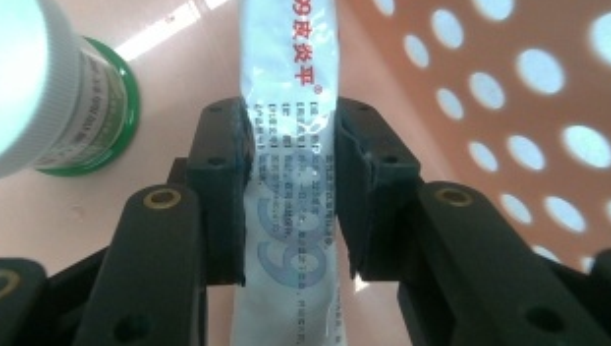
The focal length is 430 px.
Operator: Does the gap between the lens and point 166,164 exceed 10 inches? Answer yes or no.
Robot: no
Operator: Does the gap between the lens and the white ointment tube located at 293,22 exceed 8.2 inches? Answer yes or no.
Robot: no
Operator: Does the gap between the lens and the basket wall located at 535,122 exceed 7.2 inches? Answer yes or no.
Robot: no
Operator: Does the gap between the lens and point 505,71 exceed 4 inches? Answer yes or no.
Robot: no
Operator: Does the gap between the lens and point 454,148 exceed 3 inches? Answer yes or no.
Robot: yes
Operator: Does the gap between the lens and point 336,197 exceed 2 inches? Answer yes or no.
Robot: yes
